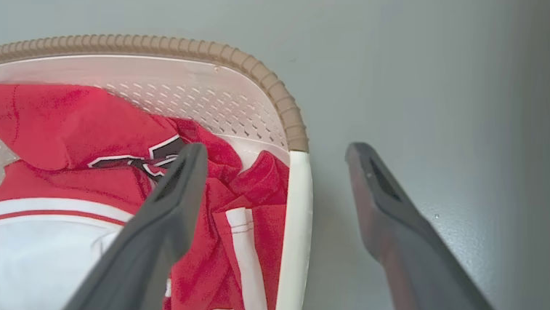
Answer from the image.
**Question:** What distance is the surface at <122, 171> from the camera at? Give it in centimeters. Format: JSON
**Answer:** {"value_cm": 28.6}

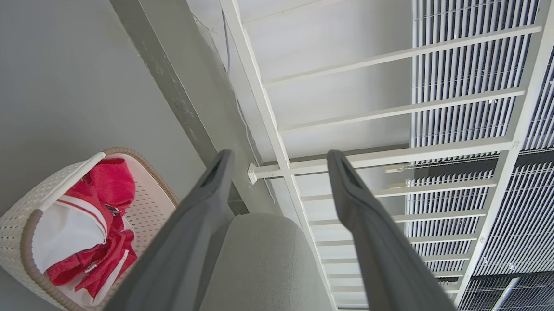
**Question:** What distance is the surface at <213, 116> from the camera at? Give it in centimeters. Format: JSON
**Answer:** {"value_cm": 81.3}

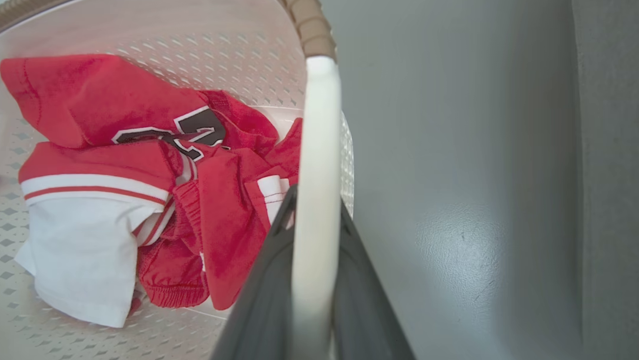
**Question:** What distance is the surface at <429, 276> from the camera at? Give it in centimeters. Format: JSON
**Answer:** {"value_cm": 25.0}

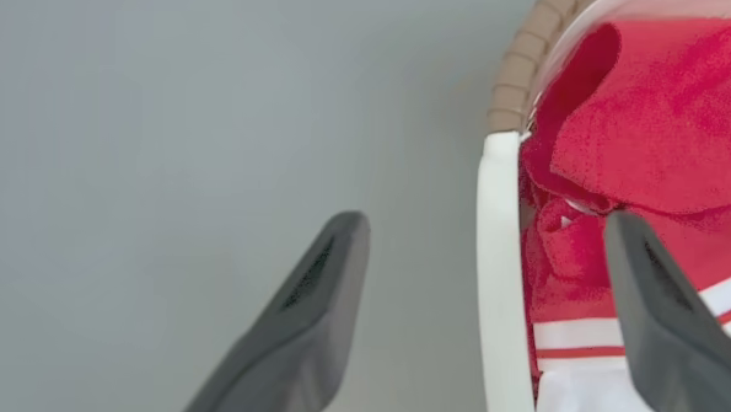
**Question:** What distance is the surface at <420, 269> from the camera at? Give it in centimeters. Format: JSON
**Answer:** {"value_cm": 26.0}

